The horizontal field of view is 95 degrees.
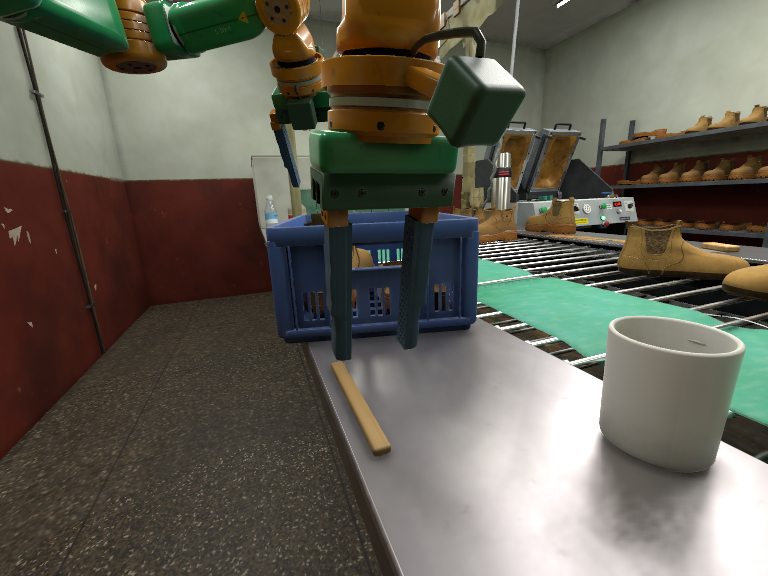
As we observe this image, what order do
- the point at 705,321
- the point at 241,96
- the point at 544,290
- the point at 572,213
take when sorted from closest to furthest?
the point at 705,321, the point at 544,290, the point at 572,213, the point at 241,96

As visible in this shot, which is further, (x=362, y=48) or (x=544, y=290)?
(x=544, y=290)

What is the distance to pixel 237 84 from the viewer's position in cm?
336.2

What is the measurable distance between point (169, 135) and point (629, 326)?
13.035 feet

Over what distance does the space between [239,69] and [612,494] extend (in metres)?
4.114

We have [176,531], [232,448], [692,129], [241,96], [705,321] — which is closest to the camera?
[705,321]

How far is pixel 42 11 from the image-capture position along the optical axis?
307 mm

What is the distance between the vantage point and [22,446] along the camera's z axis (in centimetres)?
148.7

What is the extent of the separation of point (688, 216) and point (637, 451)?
3.987 m

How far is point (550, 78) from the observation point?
4.411 meters

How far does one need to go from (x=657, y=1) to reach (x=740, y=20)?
0.794 metres

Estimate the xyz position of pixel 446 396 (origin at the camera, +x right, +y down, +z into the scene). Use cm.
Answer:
(6.5, 11.3, 36.5)

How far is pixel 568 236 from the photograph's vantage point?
158.1 cm

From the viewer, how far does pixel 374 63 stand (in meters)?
0.160

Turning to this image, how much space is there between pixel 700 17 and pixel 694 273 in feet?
11.657

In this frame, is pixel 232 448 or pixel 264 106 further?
pixel 264 106

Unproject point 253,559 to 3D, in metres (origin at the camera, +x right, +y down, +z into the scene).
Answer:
(-0.364, 0.758, 0.978)

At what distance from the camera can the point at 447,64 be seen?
0.410 feet

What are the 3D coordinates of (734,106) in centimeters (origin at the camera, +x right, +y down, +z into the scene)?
(281.1, -145.6, 280.9)

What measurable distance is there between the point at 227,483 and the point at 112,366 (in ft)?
4.966

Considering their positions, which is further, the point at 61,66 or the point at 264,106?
the point at 264,106

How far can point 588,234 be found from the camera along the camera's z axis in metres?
1.639

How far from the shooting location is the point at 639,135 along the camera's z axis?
3.245 meters
